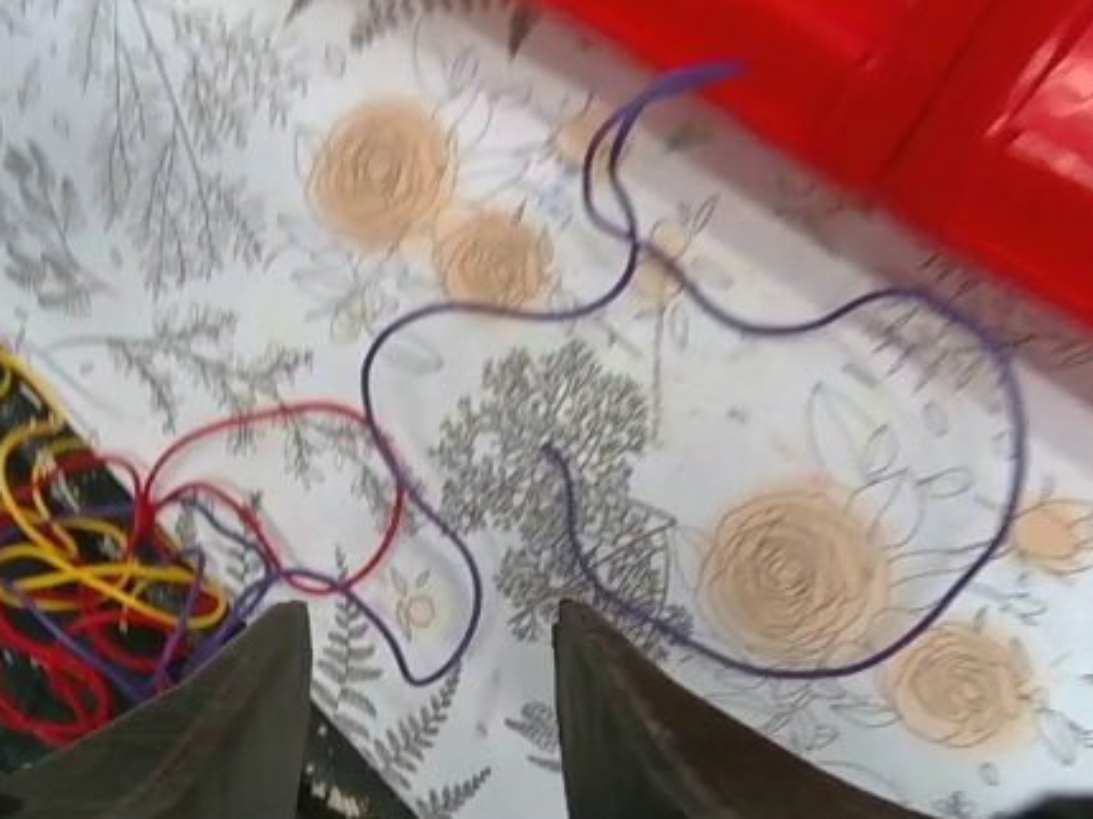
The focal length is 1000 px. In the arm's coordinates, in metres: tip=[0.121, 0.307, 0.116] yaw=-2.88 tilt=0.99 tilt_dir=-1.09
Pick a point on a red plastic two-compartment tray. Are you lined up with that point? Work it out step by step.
Red plastic two-compartment tray: pixel (1025, 77)
Spot straight below the gripper: (567, 607)
Offset right in the image ~ 0.092 m
Offset up in the image ~ 0.093 m
Image right, in the arm's axes = (cos(yaw), sin(yaw)) = (cos(-2.88), sin(-2.88)) = (-0.966, -0.259)
Image up, in the arm's axes = (-sin(yaw), cos(yaw)) = (0.259, -0.966)
Move = offset right * image right + offset up * image up = 0.092 * (-0.966, -0.259) + 0.093 * (0.259, -0.966) = (-0.065, -0.114) m
New position = tip + move = (0.121, 0.307) + (-0.065, -0.114) = (0.056, 0.193) m
Length of the move = sqrt((-0.065)**2 + (-0.114)**2) = 0.131 m
Lined up (within 0.02 m)? 0.131 >= 0.02, so no
